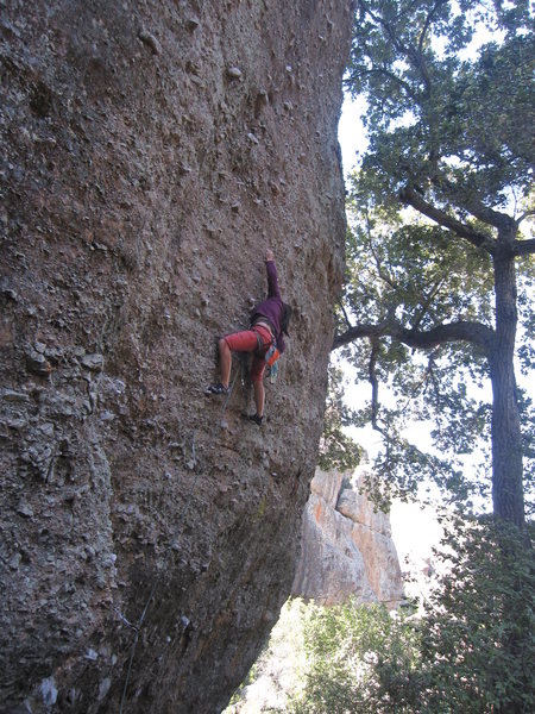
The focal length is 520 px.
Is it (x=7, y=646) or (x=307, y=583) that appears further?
(x=307, y=583)

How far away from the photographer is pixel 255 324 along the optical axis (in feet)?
14.0

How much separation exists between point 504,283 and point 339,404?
15.6 ft

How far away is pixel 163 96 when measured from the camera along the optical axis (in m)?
3.46

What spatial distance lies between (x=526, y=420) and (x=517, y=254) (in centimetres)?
334

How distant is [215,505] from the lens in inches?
151

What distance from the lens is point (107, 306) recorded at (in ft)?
9.55

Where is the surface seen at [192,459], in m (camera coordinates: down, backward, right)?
(0.72, -3.62, -0.53)

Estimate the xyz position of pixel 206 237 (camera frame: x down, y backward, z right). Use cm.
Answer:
(-92, -401, -47)

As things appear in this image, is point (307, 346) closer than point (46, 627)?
No

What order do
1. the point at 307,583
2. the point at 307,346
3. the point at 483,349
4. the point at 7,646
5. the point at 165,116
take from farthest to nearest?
the point at 307,583, the point at 483,349, the point at 307,346, the point at 165,116, the point at 7,646

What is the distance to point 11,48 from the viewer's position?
8.34 ft

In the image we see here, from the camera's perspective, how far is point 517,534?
7355 mm

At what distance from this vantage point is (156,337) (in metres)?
3.47

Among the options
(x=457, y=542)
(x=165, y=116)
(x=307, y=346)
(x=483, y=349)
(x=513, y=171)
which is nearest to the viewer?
(x=165, y=116)

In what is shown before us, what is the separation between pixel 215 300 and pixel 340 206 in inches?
115

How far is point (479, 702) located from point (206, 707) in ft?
12.1

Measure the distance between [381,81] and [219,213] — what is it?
10814mm

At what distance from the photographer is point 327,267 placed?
6.09 metres

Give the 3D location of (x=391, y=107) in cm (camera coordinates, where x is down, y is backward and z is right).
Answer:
(-601, -1252, 300)

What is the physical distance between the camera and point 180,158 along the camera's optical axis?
3648mm

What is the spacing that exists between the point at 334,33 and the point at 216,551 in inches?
240
